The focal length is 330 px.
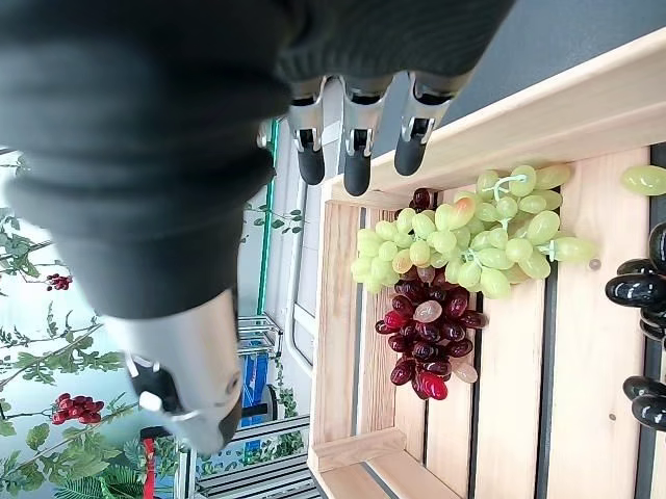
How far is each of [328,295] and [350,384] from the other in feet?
0.39

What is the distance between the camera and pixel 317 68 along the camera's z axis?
7.3 cm

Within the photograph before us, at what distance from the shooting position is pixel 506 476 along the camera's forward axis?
0.959 ft

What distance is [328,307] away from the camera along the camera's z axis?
40.9 cm

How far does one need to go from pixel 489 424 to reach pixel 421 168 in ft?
0.81

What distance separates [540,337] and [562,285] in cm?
4.7

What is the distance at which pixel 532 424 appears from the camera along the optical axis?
10.83 inches

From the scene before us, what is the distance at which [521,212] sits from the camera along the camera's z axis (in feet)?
0.89

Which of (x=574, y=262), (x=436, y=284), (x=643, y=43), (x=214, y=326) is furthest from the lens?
(x=436, y=284)

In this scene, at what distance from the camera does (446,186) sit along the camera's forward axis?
0.36 m

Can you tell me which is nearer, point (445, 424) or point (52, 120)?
point (52, 120)

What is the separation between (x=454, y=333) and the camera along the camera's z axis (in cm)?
31.8

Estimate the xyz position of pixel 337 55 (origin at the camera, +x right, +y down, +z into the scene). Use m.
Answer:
(0.004, -0.045, 0.070)

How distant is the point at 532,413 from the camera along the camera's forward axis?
27.6 cm

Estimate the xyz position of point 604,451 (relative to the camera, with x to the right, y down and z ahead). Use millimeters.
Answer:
(200, 130, 227)

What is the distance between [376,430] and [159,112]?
0.47m

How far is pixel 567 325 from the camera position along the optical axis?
25.2 cm

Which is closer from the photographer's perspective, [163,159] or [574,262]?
[163,159]

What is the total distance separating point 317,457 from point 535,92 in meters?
0.41

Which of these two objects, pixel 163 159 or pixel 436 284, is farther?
pixel 436 284

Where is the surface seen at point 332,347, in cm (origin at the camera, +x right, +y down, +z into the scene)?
(1.9, 10.3, 41.0)

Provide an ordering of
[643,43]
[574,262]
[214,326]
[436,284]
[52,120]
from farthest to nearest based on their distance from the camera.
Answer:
[436,284] > [574,262] > [643,43] > [214,326] > [52,120]

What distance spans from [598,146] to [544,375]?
17.6cm
